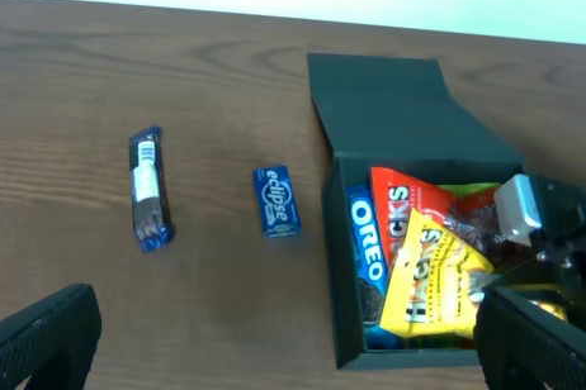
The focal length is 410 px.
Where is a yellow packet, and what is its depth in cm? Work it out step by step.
Location: (429, 307)
Opposite edges: (421, 335), (453, 234)
Span in pixels = sqrt((453 - 421)^2 + (335 - 234)^2) = 106 px
Actual span ≈ 9.3 cm
Depth = focal length * actual span / span in pixels = 410 * 9.3 / 106 = 36.0 cm
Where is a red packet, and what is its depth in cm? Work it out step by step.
Location: (401, 193)
Opposite edges: (376, 217), (450, 204)
Span in pixels = sqrt((450 - 376)^2 + (217 - 204)^2) = 75 px
Actual span ≈ 7.6 cm
Depth = focal length * actual span / span in pixels = 410 * 7.6 / 75 = 41.5 cm
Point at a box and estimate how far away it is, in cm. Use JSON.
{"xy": [398, 125], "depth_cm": 47.4}
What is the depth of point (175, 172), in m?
0.466
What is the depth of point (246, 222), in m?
0.440
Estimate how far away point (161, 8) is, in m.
0.629
